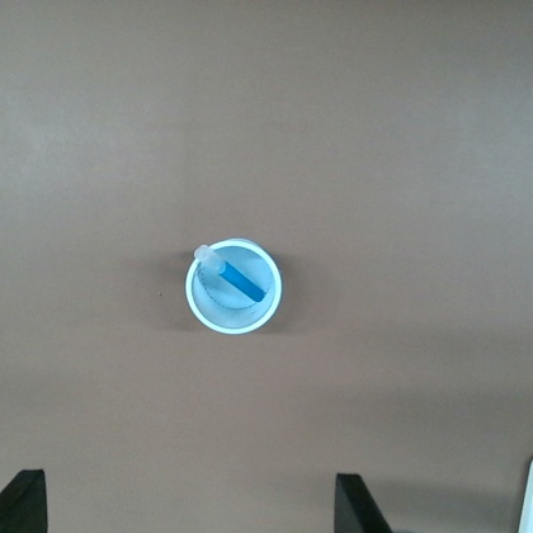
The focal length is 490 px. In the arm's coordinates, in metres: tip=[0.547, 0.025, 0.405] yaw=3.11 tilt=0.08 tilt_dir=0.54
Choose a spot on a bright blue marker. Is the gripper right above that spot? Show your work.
Bright blue marker: pixel (236, 279)
Where the gripper would land: (236, 304)
Gap right in the picture: about 0.001 m
Gap up in the picture: about 0.033 m
Picture right, in the arm's axes = (cos(yaw), sin(yaw)) = (cos(3.11), sin(3.11)) = (-1.000, 0.032)
Picture up, in the arm's axes = (-sin(yaw), cos(yaw)) = (-0.032, -1.000)
Move = gap right * picture right + gap up * picture up = 0.001 * (-1.000, 0.032) + 0.033 * (-0.032, -1.000) = (-0.002, -0.033) m
New position = tip + move = (0.547, 0.025) + (-0.002, -0.033) = (0.545, -0.008) m
Distance to move = sqrt((-0.002)^2 + (-0.033)^2) = 0.033 m
Lined up (within 0.02 m)? 0.033 >= 0.02, so no
